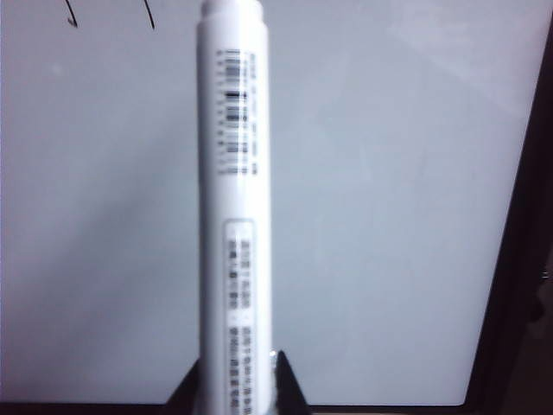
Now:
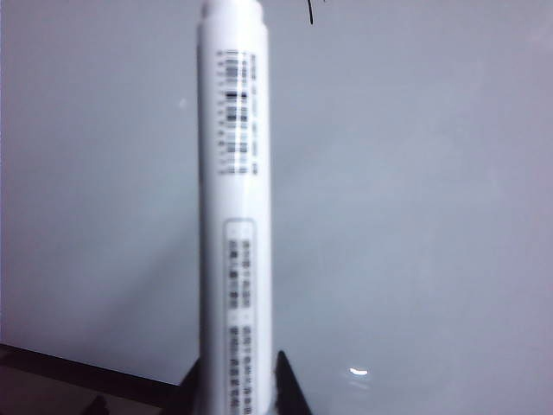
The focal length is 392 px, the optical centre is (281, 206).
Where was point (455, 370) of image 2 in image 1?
[334, 336]
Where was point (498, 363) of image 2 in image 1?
[366, 324]
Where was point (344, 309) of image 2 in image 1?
hidden
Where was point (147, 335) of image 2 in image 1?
[31, 359]
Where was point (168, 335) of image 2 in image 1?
[55, 354]
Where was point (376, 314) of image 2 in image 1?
hidden
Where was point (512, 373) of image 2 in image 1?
[379, 330]
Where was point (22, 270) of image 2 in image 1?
out of view
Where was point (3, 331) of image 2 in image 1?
out of view
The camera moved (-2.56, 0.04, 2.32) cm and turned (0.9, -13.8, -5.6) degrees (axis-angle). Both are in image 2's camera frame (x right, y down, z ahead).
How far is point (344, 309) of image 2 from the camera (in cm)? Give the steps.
In image 1: hidden, so can't triangulate
Depth ≈ 41.2 cm
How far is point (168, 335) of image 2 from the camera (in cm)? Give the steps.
In image 1: (55, 354)
Lens distortion: small
With the camera's turn undone = (55, 354) rotated by (-0.9, 13.8, 5.6) degrees = (155, 329)
Shift in x = 155 - 168 = -13 px
Pixels from centre = 155 - 281 = -126 px
Depth = (focal length × move right - pixels from centre × move ahead) / shift = (392 × (-2.56) - (-126) × 2.32) / (-13) = (-1003.52 - (-292.32)) / (-13) = -711.2 / (-13) = 54.7 cm
